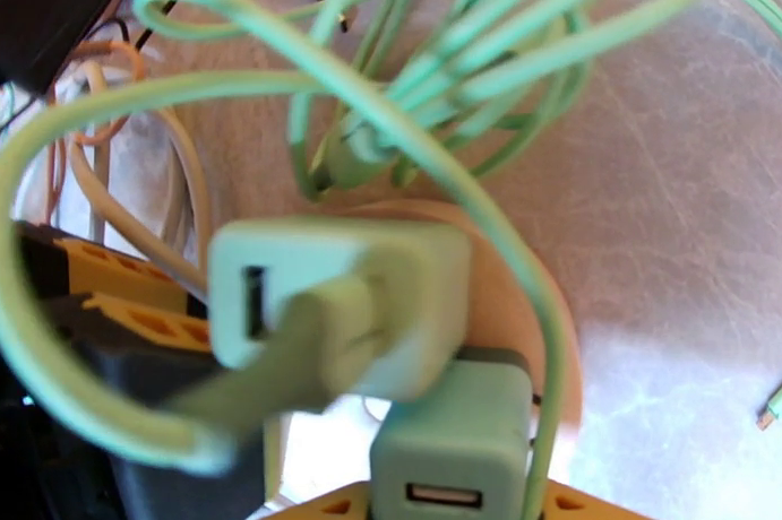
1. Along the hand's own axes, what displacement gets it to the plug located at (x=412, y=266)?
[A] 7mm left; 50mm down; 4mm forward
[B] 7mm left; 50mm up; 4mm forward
[B]
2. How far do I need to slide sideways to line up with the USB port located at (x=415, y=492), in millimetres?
7mm left
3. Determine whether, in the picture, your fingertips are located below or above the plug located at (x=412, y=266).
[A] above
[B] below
[B]
